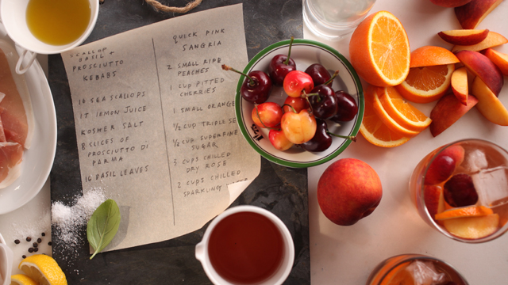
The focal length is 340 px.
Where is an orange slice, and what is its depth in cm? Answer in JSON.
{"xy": [380, 50], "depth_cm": 36.1}
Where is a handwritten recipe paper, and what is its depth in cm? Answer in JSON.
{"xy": [162, 123], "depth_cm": 40.2}
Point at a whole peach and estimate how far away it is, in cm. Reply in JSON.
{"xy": [348, 191], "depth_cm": 33.9}
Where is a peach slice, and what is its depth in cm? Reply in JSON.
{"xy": [463, 212], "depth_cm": 34.7}
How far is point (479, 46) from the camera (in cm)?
39.3
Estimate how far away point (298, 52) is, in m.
0.377
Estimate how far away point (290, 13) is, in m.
0.403
